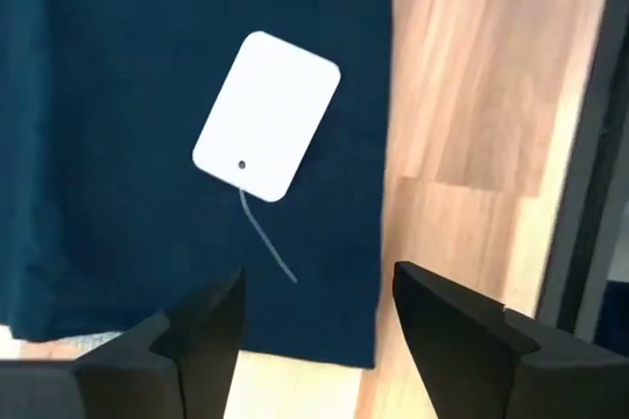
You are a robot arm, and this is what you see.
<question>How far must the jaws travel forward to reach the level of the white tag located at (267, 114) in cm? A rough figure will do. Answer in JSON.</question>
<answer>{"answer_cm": 4}</answer>
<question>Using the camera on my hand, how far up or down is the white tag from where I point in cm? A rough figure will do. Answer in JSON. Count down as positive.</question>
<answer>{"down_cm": -4}</answer>
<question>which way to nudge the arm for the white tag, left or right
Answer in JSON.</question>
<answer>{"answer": "left"}</answer>
